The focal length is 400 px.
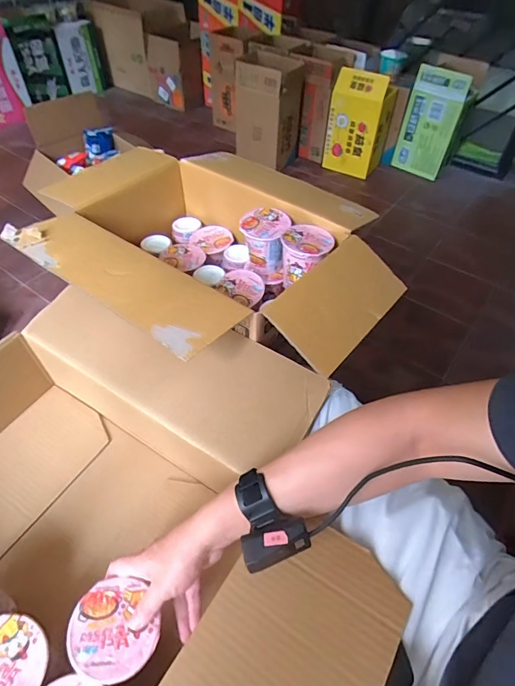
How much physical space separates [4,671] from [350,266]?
683mm

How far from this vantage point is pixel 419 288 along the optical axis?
1.724m

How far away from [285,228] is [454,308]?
3.858 feet

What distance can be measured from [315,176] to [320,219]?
6.028ft

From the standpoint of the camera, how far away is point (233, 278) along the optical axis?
823 mm

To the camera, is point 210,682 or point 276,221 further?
point 276,221

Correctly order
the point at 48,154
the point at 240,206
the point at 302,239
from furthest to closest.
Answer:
the point at 48,154, the point at 240,206, the point at 302,239

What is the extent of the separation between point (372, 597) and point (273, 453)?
19.7cm

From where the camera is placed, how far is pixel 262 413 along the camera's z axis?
0.574 m

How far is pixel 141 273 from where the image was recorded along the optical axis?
1.995 ft

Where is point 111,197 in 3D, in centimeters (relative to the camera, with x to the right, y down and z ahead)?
(-34.4, -34.2, 94.2)

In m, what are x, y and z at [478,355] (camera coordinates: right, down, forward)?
(0.815, 0.048, 1.482)

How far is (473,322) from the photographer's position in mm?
1591

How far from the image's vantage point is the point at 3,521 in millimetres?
625

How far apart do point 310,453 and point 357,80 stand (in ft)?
7.162

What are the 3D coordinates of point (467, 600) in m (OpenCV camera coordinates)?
(0.220, 0.269, 0.420)

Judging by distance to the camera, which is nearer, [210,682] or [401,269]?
[210,682]

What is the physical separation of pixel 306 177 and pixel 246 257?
174.1cm

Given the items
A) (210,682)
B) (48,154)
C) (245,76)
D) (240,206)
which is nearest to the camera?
(210,682)

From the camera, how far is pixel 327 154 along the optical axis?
2.400 m

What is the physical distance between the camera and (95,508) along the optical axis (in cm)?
64.4

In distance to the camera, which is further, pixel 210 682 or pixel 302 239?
pixel 302 239

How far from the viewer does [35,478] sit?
674 millimetres
